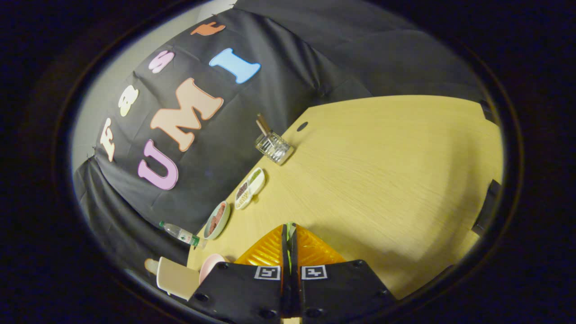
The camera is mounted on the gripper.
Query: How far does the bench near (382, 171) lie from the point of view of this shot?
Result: I'd say 171mm.
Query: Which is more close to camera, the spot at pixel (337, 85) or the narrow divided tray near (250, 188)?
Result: It looks like the narrow divided tray near (250, 188) is nearer.
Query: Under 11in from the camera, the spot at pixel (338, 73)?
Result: no
